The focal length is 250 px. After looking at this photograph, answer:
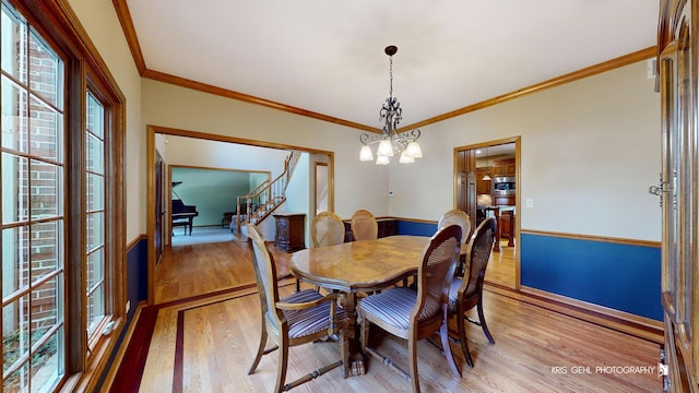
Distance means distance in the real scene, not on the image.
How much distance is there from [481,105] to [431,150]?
0.99m

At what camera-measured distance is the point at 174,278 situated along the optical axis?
3533mm

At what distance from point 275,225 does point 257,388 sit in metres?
4.57

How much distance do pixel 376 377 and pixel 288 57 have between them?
279cm

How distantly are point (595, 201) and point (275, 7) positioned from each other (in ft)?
11.6

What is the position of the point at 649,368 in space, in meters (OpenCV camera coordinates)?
(2.11, 1.21, 1.74)

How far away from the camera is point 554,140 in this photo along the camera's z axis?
289 cm

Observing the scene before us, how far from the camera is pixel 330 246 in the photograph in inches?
105

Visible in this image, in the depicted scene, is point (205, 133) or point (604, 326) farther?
point (205, 133)

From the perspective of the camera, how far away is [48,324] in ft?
3.74

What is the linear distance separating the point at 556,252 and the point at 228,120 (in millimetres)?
4279

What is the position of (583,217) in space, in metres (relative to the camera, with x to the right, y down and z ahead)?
(2.55, 0.23, 2.70)

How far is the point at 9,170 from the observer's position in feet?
2.92

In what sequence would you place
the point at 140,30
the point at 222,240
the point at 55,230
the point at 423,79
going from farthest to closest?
the point at 222,240 > the point at 423,79 > the point at 140,30 > the point at 55,230

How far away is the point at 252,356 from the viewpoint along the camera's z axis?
1.90m

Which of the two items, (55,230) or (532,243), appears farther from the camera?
(532,243)

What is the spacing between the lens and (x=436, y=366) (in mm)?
1777

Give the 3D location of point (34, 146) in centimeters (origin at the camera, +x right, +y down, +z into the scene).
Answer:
(-133, -21, 104)

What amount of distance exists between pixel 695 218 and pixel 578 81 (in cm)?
295

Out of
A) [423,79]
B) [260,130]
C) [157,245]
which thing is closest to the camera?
[423,79]

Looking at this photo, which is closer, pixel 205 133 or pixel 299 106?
pixel 205 133

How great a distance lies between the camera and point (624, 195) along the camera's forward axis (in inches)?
96.3

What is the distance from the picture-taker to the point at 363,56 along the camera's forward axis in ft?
7.81
